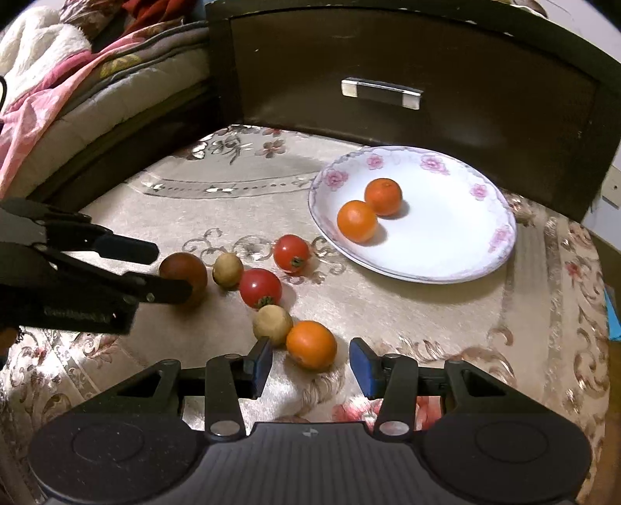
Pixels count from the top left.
To head to the small orange at (382, 193), should the beige floral cloth at (531, 323) move down or up in the image? -> Up
Does the small orange at (382, 193) measure narrower than 2cm? -> Nope
Take the flowered plate at (451, 232) as the reference point: in the frame, is the beige floral cloth at (531, 323) up or down from it? -> Down
Against the small orange at (382, 193), is the beige floral cloth at (531, 323) positioned right or left in this shot? -> Right
